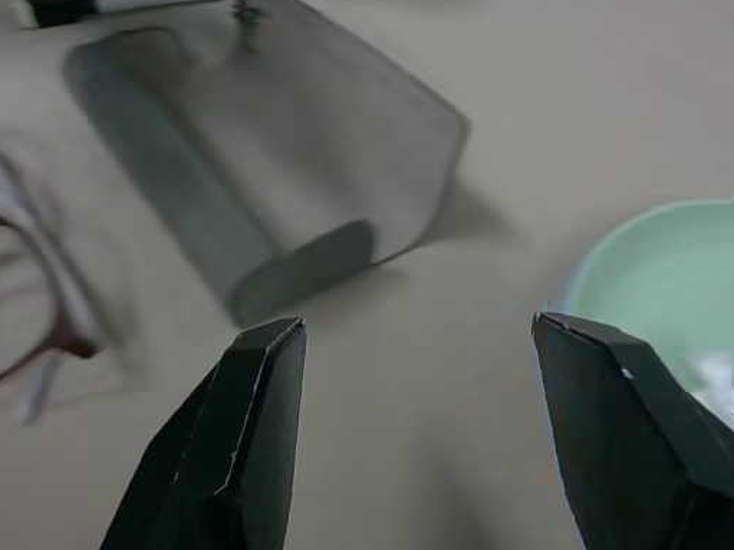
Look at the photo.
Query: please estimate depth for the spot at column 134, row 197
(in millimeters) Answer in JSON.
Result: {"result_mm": 208}
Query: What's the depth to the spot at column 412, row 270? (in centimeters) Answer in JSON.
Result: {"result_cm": 19.9}
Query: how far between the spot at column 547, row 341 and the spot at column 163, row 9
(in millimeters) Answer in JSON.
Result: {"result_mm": 290}
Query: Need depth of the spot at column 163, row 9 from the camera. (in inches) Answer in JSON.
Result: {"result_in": 11.8}
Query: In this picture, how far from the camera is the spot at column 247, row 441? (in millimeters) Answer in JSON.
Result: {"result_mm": 66}
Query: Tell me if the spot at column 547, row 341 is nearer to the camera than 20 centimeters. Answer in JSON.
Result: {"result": true}
